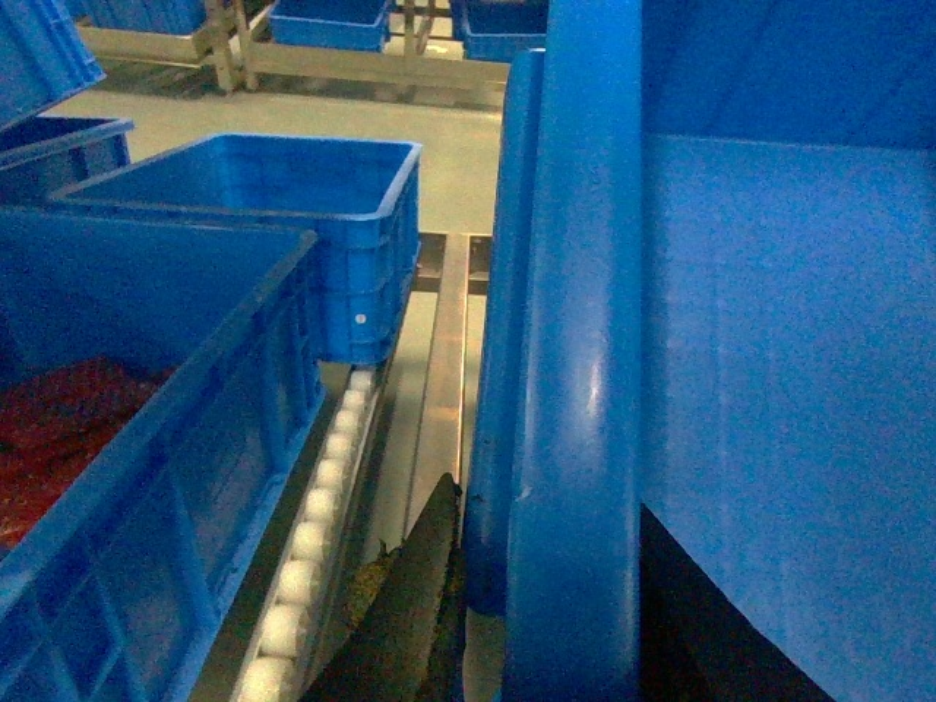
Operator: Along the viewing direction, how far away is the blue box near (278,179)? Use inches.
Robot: I'd estimate 38.0 in.
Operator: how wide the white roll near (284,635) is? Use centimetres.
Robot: About 2.7 cm.
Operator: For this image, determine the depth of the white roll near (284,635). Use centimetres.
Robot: I'd say 37.8 cm.
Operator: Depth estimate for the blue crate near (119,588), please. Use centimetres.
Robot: 26.1 cm from the camera.
